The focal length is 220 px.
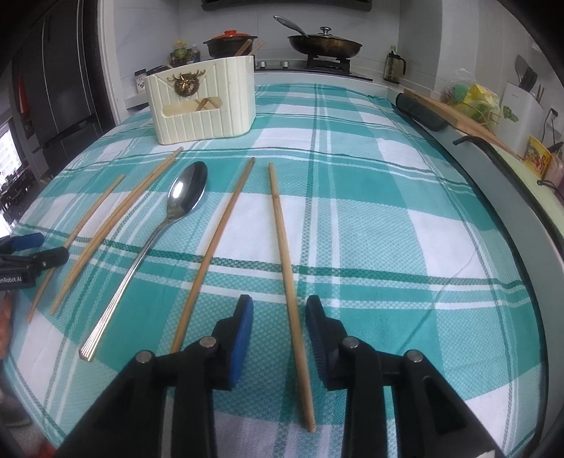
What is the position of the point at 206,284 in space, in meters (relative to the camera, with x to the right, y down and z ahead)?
(-0.046, 0.026, 0.133)

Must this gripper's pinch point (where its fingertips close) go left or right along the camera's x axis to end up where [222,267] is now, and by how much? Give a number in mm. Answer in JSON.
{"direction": "left", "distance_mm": 38}

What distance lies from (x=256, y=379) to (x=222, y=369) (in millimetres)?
45

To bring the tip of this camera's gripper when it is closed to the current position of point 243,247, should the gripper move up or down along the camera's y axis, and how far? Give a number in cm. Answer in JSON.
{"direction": "up", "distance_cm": 3.4}

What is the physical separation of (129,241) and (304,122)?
319mm

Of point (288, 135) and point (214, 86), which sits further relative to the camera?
point (288, 135)

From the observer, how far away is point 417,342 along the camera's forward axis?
0.337 feet

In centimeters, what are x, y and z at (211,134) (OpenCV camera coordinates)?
(-9.8, -16.0, 28.0)

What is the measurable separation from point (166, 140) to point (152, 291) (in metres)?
0.264

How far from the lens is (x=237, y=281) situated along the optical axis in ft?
0.445

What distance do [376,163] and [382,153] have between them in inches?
1.58

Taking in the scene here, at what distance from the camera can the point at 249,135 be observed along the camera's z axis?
0.946ft

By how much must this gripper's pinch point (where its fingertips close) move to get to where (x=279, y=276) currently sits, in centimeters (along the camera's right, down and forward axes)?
(0.0, -1.5, 0.8)

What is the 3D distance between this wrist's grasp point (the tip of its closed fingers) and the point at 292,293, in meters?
0.010

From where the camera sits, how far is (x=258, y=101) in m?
0.436

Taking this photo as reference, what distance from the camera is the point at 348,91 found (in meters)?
0.542

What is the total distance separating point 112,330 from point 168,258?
2.73 inches

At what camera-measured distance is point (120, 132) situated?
15.72 inches

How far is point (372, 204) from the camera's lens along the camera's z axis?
183 mm

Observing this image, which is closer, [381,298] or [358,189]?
[381,298]

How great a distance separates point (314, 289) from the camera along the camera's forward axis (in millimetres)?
132

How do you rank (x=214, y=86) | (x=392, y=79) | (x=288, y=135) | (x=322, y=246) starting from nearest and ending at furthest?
(x=322, y=246) < (x=214, y=86) < (x=288, y=135) < (x=392, y=79)

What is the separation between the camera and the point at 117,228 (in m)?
0.166

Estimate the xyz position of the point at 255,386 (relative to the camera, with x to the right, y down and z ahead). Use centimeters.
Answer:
(-1.2, 7.3, 9.4)

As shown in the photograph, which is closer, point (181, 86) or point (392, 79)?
point (181, 86)

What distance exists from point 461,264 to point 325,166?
0.173m

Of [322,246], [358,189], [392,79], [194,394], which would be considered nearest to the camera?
[194,394]
